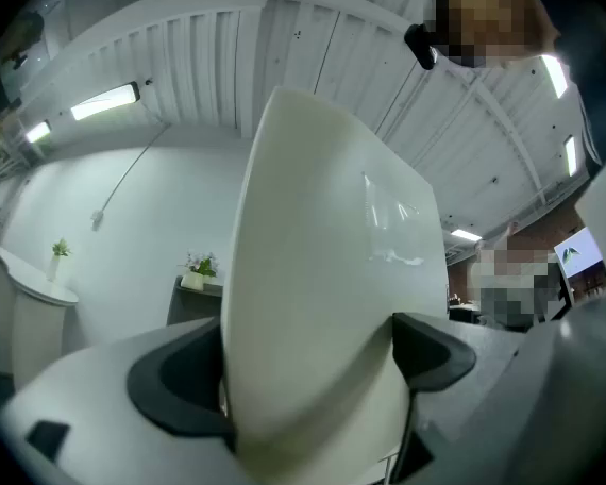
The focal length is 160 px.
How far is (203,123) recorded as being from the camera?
55.42 inches

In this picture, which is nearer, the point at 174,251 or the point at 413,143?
the point at 174,251

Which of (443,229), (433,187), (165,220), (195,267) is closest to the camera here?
(195,267)

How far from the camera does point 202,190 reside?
3.480 feet

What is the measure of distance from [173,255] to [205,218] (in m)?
0.308

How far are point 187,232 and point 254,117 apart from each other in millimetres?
1240

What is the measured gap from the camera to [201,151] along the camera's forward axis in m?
1.238

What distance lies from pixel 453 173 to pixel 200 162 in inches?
129.87

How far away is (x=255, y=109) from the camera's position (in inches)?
48.91

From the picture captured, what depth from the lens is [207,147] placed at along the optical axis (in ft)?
4.194

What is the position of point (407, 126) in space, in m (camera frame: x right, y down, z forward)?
(1.189, -1.355, 1.384)

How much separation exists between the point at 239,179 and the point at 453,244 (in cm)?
552.0

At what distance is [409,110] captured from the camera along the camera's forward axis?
121.8 centimetres

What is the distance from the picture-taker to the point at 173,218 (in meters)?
0.925

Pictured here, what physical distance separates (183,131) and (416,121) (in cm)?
260.1

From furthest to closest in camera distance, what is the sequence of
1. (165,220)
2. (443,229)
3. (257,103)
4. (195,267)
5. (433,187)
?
(443,229), (433,187), (257,103), (165,220), (195,267)

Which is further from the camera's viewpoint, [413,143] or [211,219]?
[413,143]

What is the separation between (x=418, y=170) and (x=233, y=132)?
97.57 inches

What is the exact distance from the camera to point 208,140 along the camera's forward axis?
4.333ft

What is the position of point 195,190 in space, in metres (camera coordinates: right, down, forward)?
(-0.804, -0.379, 1.048)

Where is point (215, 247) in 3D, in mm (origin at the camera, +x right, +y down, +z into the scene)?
(-526, 29, 904)

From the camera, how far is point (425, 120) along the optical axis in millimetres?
1267
